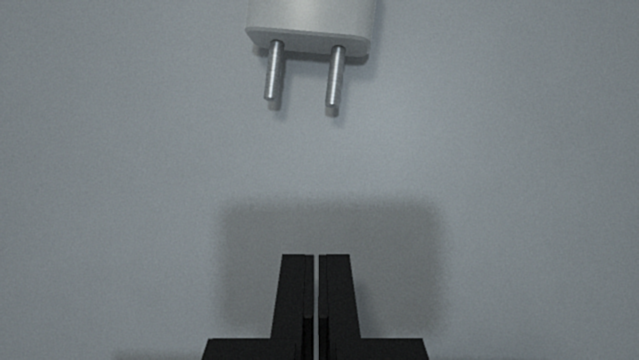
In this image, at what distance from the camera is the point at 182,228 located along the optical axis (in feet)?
0.42

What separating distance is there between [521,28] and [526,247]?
0.07 metres

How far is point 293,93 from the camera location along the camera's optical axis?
125 millimetres

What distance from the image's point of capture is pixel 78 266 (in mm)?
132

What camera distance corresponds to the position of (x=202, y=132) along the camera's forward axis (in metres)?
0.13

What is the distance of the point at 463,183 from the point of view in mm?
119

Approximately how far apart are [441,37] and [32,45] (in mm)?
138

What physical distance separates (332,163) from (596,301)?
0.293 ft

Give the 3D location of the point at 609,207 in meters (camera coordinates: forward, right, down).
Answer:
(0.115, 0.087, 0.008)

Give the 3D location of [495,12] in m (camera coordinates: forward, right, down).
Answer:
(0.119, 0.054, -0.051)

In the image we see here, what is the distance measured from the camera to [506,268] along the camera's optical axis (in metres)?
0.12

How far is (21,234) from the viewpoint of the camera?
134mm

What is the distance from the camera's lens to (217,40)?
0.417 ft

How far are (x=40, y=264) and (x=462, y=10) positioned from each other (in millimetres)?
163

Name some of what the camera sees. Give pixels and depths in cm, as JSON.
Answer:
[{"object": "plug", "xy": [311, 35], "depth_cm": 10.8}]
